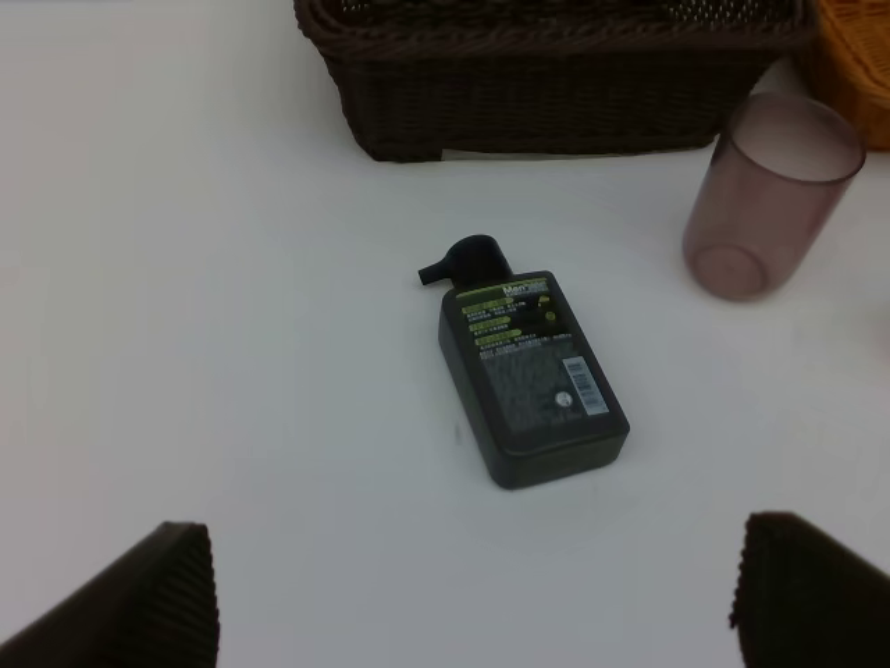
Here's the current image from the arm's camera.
How far must the arm move sideways so the gripper is aligned with the dark basket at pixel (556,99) (cm)? Format: JSON Use signs: + is right. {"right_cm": 6}
gap between jaw tips and the flask (cm)? Format: JSON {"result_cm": 27}
Left of the end effector or right of it, where's the cup? Format: JSON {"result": "right"}
Looking down the gripper's axis, how far ahead of the tips is the dark basket (cm)? Format: JSON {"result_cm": 41}
Seen from my wrist camera, is the dark basket above or below my line, and how far (cm)? Format: JSON Count down as positive. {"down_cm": -1}
how far forward must the claw go to be level with the cup
Measure in cm. Format: JSON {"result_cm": 30}
